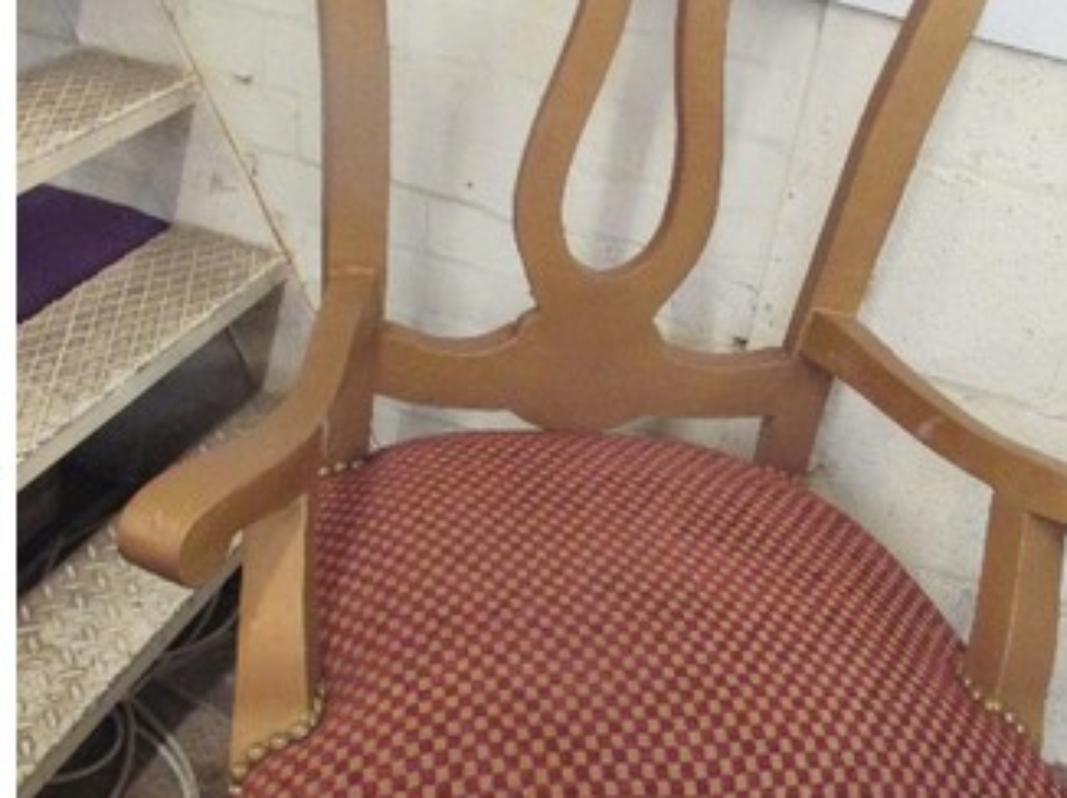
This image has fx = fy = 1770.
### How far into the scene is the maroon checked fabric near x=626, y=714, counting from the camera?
113.7 cm

